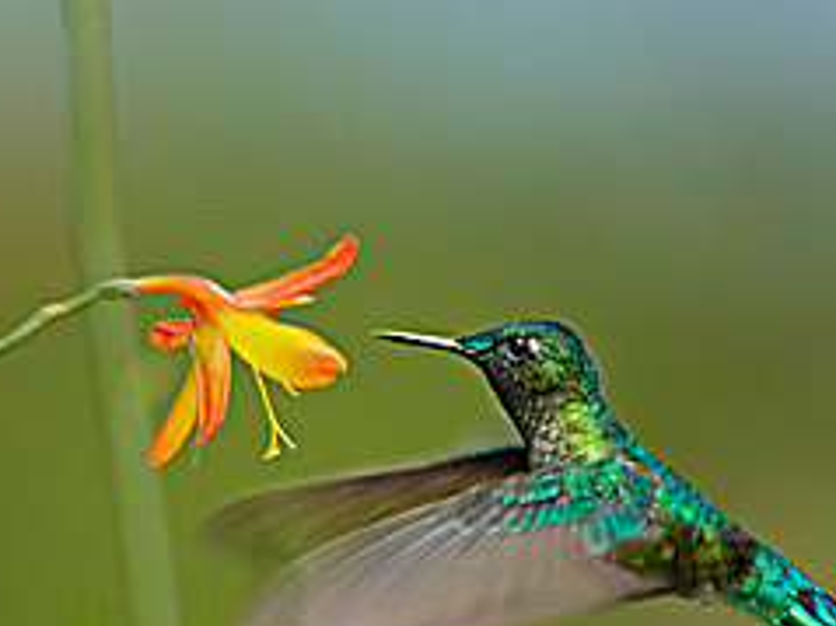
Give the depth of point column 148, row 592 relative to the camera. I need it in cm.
approx. 44.8 cm
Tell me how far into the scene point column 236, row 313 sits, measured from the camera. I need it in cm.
approx. 39.2 cm
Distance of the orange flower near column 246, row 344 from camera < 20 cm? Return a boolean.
false
